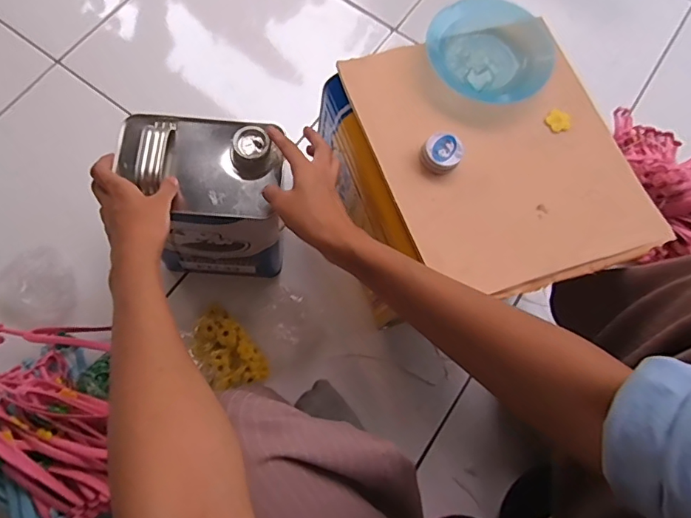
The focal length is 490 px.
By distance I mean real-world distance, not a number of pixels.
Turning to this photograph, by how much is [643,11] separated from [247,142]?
2.895 feet

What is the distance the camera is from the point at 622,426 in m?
0.281

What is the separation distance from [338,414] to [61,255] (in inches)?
16.38

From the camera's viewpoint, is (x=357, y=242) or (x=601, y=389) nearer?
(x=601, y=389)

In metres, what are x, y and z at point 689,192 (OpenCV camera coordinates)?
(0.449, -0.091, 0.690)

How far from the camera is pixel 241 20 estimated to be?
0.790 m

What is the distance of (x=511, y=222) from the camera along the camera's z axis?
48.1 centimetres

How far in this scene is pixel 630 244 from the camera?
48.0cm

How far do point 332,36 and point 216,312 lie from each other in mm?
512

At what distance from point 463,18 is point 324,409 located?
0.476 meters

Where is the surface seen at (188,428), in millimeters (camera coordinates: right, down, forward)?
(-86, 90, 260)

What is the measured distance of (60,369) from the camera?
59.0 cm

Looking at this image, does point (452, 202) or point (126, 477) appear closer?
point (126, 477)

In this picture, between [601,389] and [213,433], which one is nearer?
[213,433]

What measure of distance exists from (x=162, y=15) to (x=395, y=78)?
48.0cm

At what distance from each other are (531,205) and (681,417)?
0.843ft

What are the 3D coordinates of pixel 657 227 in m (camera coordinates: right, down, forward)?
(0.288, -0.031, 0.488)

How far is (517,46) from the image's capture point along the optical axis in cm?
51.5

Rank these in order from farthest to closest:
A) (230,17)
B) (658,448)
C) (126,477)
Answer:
(230,17) > (658,448) > (126,477)

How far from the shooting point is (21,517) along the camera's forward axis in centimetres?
51.1

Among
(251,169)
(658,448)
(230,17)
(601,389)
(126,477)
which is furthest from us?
(230,17)

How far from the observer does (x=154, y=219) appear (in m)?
0.393

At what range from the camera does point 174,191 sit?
438mm
